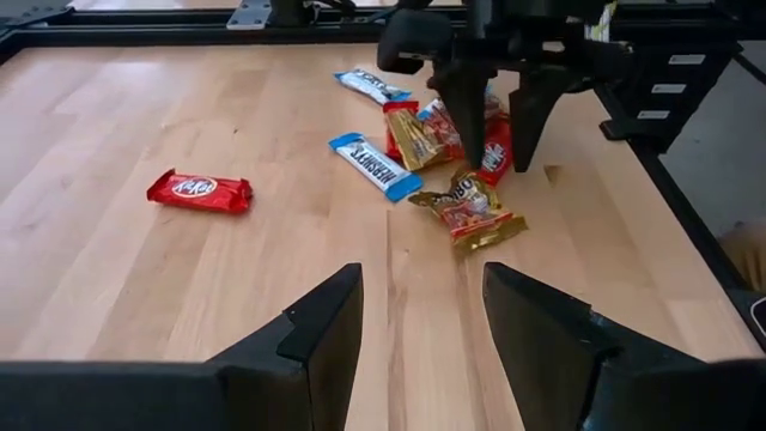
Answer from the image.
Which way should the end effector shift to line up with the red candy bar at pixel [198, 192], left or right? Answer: Relative to my fingers, the red candy bar at pixel [198, 192] is on my left.
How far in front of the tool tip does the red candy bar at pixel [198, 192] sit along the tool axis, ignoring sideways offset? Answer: Counting only the direction the gripper points, the red candy bar at pixel [198, 192] is ahead of the jaw tips by 0.207 metres.
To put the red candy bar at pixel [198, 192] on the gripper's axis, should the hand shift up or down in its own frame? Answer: For pointing at the red candy bar at pixel [198, 192], the required vertical shift in the gripper frame is down.
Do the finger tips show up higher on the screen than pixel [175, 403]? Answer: Yes.
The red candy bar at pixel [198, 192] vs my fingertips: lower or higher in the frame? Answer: In the frame, the red candy bar at pixel [198, 192] appears higher than the fingertips.
